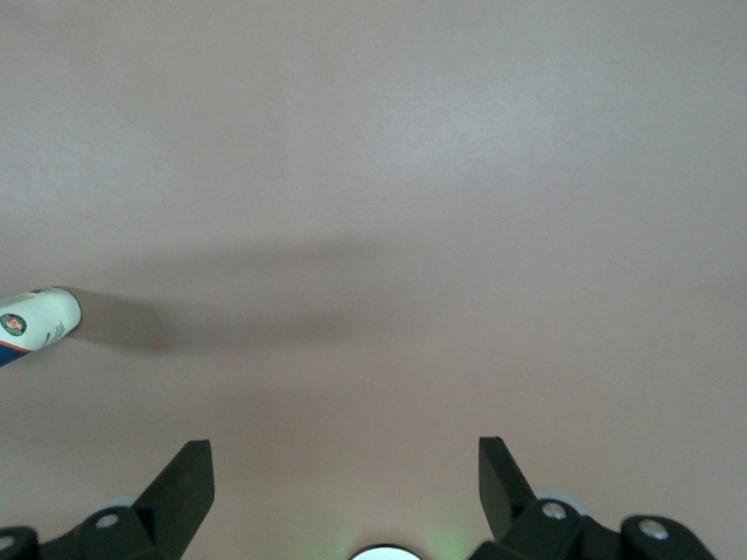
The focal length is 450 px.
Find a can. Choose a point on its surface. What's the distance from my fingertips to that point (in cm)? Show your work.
Where the fingertips would meet: at (346, 446), depth ≈ 16.4 cm
Can: at (37, 317), depth ≈ 54.7 cm
Forward = object depth - fingertip depth = 54.7 - 16.4 = 38.3 cm
Right of the fingertips ≈ -40.3 cm
Down from the fingertips ≈ -1.6 cm
Distance = √(forward² + right² + down²) = √(38.3² + (-40.3)² + (-1.6)²) = 55.6 cm
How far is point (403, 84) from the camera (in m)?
0.55
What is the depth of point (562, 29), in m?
0.53
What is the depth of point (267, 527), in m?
0.70
